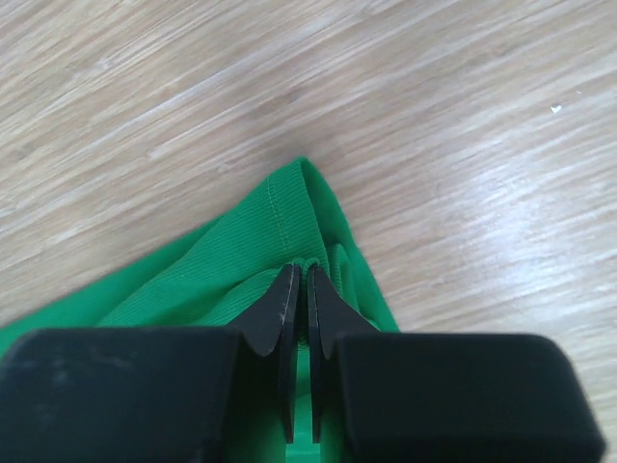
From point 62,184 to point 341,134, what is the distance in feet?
0.514

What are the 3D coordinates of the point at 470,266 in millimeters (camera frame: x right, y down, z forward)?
(75, 17, 176)

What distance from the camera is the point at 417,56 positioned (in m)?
0.162

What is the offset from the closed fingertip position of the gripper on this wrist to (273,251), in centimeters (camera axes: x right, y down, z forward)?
(-1.4, -0.8, 2.9)

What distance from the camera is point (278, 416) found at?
0.265ft

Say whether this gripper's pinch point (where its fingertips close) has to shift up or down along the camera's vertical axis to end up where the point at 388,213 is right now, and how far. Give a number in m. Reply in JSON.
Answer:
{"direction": "up", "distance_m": 0.026}

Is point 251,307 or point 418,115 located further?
point 418,115

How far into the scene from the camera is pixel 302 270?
149 millimetres

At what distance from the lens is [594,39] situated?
0.149 metres

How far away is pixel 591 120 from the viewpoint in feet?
0.509

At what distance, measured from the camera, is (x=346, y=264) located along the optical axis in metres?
0.182

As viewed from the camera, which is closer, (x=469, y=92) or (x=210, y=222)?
(x=469, y=92)

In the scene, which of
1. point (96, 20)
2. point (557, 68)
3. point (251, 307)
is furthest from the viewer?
point (96, 20)

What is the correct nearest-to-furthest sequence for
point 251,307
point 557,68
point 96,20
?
point 251,307 < point 557,68 < point 96,20

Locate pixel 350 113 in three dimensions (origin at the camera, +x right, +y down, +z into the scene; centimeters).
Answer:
(1.8, -5.4, 17.2)

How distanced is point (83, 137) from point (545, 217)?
9.10 inches

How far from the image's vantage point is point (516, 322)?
178mm

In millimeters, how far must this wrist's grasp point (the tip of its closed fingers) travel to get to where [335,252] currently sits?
35

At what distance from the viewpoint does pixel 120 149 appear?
0.196 m

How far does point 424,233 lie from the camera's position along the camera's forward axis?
0.177 m

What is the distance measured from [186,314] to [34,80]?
147 millimetres

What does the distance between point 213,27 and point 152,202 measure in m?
0.092

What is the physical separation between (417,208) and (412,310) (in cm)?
5.0

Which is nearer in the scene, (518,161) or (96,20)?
(518,161)

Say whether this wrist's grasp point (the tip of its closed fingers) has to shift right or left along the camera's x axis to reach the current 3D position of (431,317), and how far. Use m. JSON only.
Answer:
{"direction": "right", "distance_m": 0.062}

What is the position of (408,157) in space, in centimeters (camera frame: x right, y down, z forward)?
(4.5, -3.3, 17.1)

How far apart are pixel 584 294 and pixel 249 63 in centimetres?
18.7
